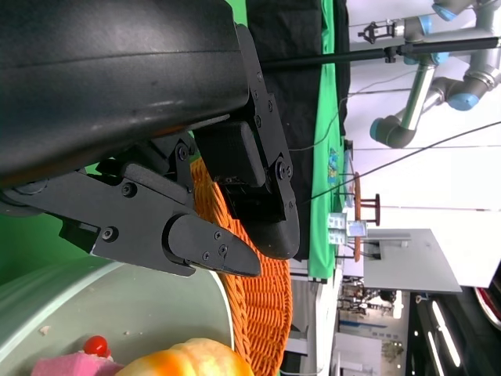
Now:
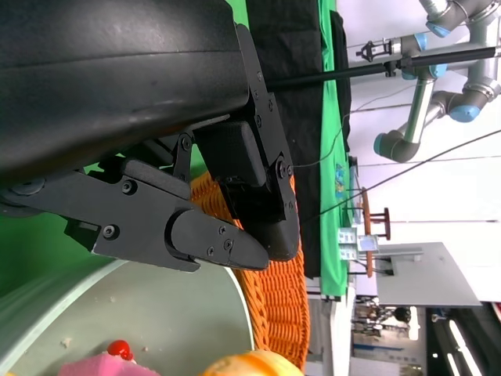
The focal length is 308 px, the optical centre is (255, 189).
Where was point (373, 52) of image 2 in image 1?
[376, 34]
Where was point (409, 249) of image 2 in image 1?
[397, 234]
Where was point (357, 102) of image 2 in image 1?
[356, 85]
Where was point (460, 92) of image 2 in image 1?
[461, 79]
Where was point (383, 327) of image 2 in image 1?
[369, 305]
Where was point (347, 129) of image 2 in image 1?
[344, 113]
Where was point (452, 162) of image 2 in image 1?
[451, 150]
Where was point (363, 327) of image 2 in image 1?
[349, 304]
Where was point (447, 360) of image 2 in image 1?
[427, 338]
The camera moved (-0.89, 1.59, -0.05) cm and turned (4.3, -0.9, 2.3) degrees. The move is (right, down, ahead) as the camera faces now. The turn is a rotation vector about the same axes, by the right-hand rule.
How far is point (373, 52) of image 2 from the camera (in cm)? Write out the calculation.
In image 1: (376, 34)
Lens distortion: small
With the camera's turn undone = (376, 34) rotated by (-4.3, 0.9, -2.3) degrees = (372, 57)
Parallax in y = 57 - 52 = 5 px, too small to triangulate
Estimated depth ≈ 130.4 cm
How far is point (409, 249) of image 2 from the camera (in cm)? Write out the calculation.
In image 1: (397, 234)
Lens distortion: small
With the camera's turn undone = (397, 234) rotated by (-4.3, 0.9, -2.3) degrees = (407, 252)
Parallax in y = 252 - 249 = 3 px, too small to triangulate
Estimated depth ≈ 143.8 cm
